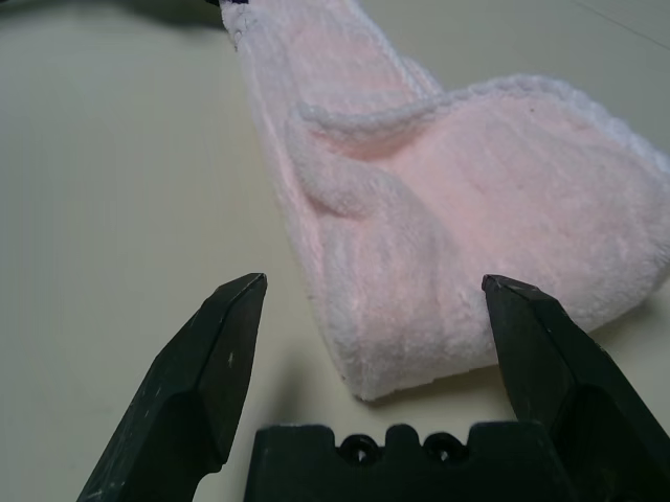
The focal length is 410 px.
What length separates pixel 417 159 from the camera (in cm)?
17.9

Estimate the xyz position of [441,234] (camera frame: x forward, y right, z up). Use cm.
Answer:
(14.4, 3.9, 0.6)

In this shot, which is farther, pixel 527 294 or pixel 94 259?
pixel 94 259

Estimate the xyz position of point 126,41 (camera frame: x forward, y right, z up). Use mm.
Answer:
(302, -150, 155)

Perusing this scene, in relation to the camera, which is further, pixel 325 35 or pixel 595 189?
pixel 325 35

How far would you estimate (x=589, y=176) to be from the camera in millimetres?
148

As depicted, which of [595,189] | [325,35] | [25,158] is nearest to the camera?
[595,189]

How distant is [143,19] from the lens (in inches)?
13.02

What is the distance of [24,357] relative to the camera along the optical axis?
144 mm

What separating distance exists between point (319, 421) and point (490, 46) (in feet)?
1.123

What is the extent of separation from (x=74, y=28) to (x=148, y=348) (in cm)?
28.7

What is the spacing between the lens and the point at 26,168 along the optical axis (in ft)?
0.673

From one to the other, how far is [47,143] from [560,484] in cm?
26.0

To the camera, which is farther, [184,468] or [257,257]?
[257,257]

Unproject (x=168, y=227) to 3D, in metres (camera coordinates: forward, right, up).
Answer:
(0.189, -0.074, 0.011)

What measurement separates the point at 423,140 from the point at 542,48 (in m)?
0.257

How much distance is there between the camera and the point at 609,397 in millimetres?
73

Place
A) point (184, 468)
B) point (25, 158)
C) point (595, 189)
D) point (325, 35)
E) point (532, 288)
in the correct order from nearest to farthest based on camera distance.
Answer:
point (184, 468), point (532, 288), point (595, 189), point (25, 158), point (325, 35)

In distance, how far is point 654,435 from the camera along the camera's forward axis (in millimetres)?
66

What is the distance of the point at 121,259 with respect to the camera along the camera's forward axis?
6.89 inches

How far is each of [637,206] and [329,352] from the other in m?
0.119

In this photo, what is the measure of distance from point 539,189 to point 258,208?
0.123 metres

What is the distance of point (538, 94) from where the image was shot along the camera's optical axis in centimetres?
17.9
